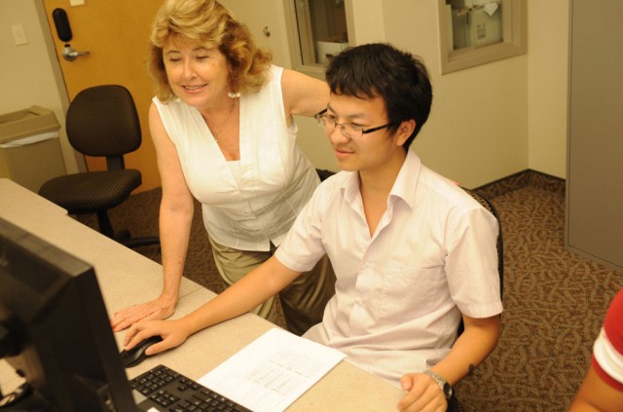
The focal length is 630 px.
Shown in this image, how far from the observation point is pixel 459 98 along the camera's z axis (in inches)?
135

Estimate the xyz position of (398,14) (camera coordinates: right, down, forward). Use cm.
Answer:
(43, -94, 311)

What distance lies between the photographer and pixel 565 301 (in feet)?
8.69

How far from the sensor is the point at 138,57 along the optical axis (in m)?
4.52

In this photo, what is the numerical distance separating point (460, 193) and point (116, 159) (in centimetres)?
266

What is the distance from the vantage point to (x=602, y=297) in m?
2.63

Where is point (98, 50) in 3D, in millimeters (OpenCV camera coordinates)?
(-1460, -1069, 4352)

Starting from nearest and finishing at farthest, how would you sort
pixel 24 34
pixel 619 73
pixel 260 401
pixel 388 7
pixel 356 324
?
pixel 260 401
pixel 356 324
pixel 619 73
pixel 388 7
pixel 24 34

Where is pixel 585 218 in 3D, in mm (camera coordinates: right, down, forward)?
(1251, 58, 2895)

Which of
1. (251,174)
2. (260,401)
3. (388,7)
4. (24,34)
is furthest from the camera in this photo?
(24,34)

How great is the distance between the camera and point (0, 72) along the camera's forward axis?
13.6 ft

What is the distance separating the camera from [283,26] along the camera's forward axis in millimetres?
3898

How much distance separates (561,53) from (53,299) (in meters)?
3.24

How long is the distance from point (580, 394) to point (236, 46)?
3.73 ft

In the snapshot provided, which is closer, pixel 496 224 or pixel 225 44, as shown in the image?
pixel 496 224

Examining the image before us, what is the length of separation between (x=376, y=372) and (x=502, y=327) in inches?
50.9

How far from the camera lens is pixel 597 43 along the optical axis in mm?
2553

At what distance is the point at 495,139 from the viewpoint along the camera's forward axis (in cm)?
365

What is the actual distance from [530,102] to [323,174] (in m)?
1.92

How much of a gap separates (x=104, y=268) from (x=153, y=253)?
1.91 meters

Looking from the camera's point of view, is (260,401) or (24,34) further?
(24,34)

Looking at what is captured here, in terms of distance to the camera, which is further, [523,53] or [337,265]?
[523,53]

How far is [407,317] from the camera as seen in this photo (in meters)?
1.38
